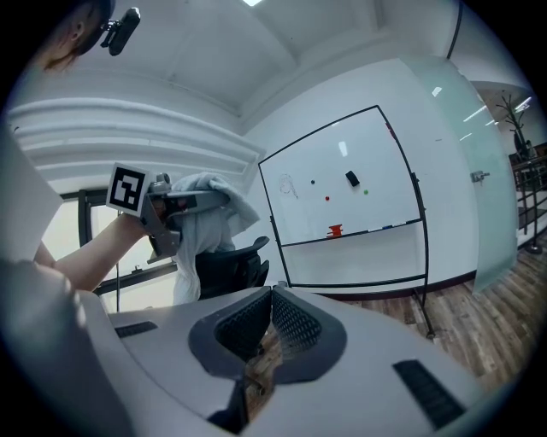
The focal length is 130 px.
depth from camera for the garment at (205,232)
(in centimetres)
The depth is 21.7 cm.
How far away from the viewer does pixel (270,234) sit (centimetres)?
The camera is 169.1 cm from pixel (270,234).
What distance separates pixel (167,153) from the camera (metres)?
Depth: 1.007 m.
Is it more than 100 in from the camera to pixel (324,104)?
no
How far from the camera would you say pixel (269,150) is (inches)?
Roughly 62.3 in from the viewpoint.
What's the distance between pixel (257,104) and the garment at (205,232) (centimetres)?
It's about 245.2 cm.
